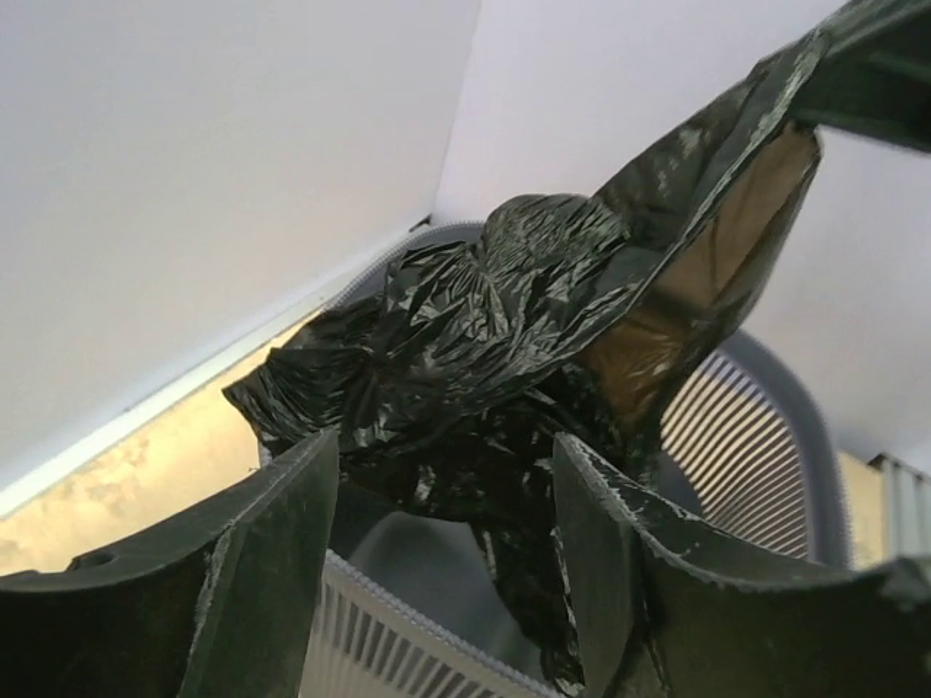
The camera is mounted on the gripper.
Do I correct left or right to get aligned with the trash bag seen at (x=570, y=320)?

Right

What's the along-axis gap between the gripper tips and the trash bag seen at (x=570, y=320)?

Roughly 0.043 metres

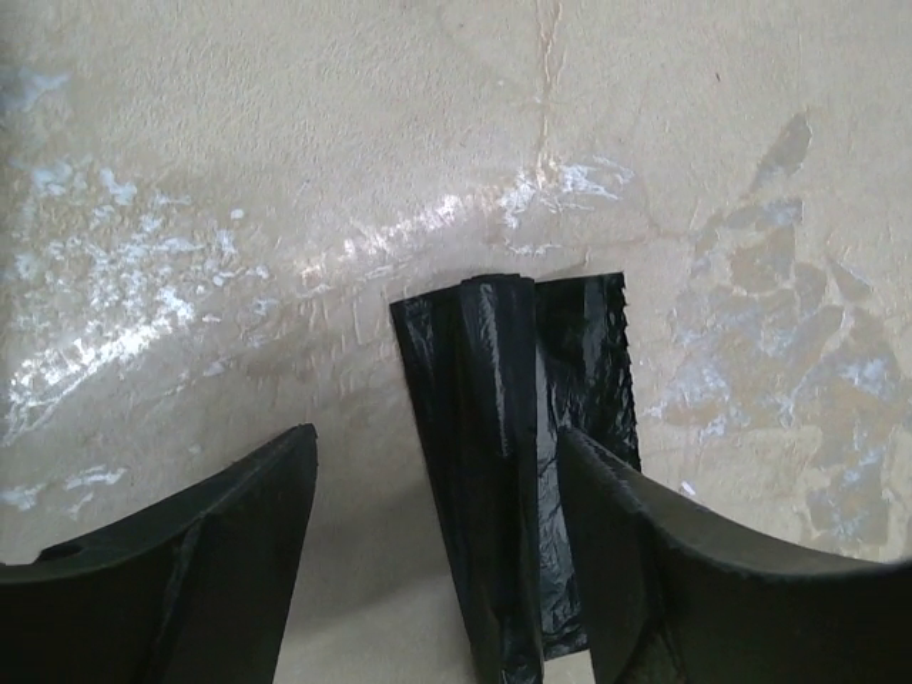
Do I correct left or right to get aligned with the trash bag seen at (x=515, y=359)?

Right

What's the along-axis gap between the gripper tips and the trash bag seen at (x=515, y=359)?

Roughly 0.018 metres

